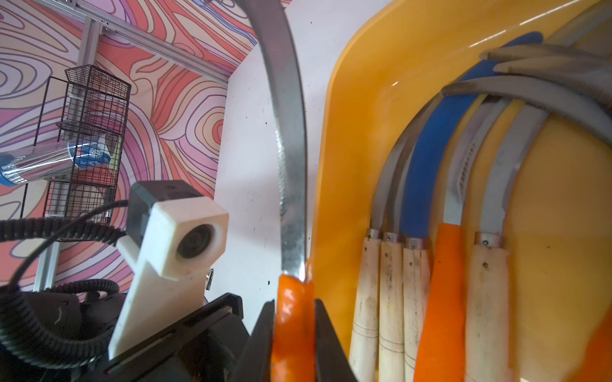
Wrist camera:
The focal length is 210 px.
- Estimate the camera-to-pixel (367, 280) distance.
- Approximately 21.1 cm
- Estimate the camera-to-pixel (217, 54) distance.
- Approximately 70.2 cm
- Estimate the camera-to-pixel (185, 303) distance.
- Approximately 13.5 cm
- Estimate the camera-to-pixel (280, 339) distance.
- Approximately 7.4 cm
